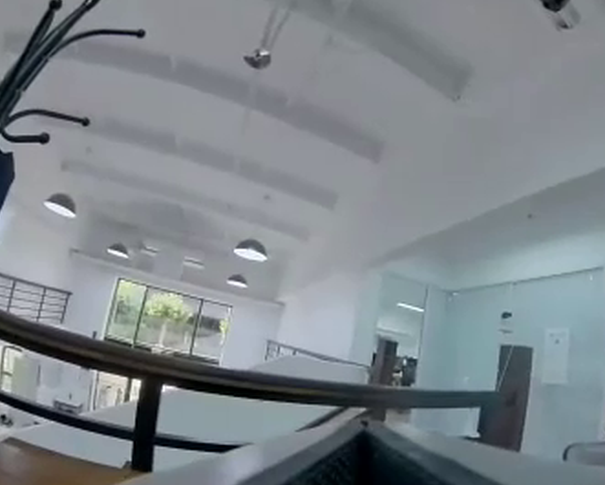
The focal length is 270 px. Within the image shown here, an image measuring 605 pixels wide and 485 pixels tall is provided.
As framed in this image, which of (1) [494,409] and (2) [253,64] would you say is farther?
(2) [253,64]

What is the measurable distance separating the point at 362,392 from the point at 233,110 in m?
3.822

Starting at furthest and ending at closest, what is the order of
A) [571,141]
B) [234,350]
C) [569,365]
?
[234,350]
[569,365]
[571,141]

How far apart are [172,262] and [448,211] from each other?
6.440 m

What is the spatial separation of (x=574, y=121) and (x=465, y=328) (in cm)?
335.1

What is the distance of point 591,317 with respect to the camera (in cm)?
190.5

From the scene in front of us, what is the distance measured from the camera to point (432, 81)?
2311mm

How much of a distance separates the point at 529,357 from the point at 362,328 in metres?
2.411

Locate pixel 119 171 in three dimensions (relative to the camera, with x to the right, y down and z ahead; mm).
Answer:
(-3590, -1460, 5141)

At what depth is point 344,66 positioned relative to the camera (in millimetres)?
2759

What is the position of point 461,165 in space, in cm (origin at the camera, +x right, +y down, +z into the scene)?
(130.1, -68.8, 207.3)

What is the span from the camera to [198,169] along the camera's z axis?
15.901ft

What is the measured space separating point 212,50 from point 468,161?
292.9 centimetres

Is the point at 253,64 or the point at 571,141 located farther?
the point at 253,64

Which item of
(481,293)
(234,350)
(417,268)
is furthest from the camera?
(234,350)

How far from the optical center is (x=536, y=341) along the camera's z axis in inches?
96.01

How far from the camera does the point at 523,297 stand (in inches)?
112.10

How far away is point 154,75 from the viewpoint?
10.328 feet

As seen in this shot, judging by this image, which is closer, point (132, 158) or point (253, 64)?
point (253, 64)

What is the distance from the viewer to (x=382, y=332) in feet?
12.936

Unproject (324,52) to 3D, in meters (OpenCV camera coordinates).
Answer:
(0.161, -1.983, 2.662)

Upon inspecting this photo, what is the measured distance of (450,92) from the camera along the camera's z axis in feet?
7.748

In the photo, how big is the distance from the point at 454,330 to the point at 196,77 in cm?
508.5
